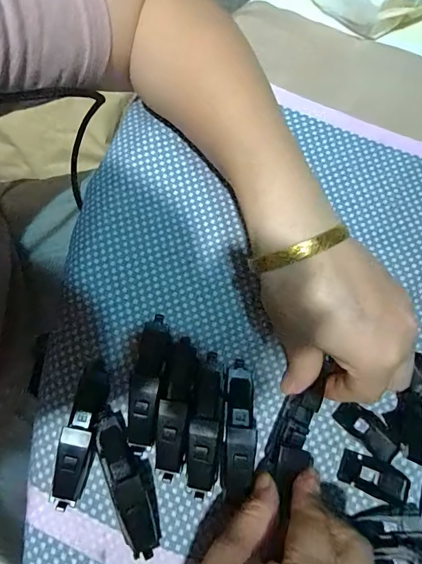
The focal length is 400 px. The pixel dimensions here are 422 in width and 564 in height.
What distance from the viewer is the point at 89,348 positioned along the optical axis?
0.26m

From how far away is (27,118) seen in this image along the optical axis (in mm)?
793

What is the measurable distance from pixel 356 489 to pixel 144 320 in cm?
16.6

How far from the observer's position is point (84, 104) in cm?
76.1

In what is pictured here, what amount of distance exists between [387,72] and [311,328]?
243 millimetres

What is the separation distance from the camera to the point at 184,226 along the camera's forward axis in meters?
0.28

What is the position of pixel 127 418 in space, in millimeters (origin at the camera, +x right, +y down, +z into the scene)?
(-54, 84, 255)

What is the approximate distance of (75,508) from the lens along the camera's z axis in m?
0.24

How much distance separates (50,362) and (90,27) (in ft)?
0.69

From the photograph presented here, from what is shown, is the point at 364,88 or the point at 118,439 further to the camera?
the point at 364,88

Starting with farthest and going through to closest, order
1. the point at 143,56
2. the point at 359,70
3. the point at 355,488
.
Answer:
the point at 359,70, the point at 355,488, the point at 143,56

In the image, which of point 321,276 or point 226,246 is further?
point 226,246

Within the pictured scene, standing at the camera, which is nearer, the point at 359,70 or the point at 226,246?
the point at 226,246

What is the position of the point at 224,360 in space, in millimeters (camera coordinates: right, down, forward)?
(7, 49, 264)

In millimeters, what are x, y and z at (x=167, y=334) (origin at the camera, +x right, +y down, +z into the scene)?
(-30, 33, 264)

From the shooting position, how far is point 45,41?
20.8cm

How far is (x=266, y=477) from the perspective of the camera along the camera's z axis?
237 millimetres

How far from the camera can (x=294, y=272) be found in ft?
0.64

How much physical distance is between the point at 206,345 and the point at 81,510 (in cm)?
12.1

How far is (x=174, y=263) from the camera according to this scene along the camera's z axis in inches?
10.72

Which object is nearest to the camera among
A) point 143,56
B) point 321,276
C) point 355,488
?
point 321,276

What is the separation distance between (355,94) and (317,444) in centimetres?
27.5

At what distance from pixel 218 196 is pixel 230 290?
0.07 metres
